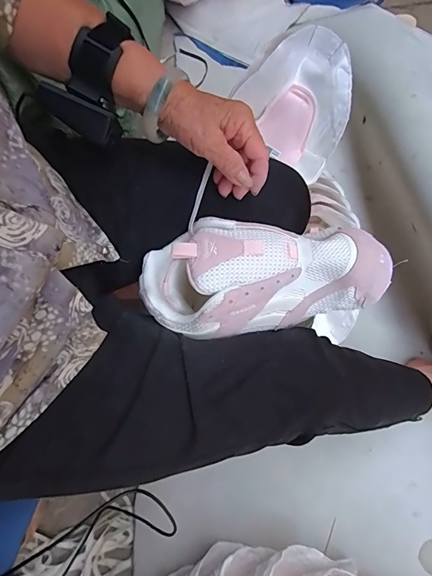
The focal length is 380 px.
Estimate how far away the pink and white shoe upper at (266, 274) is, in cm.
38.3
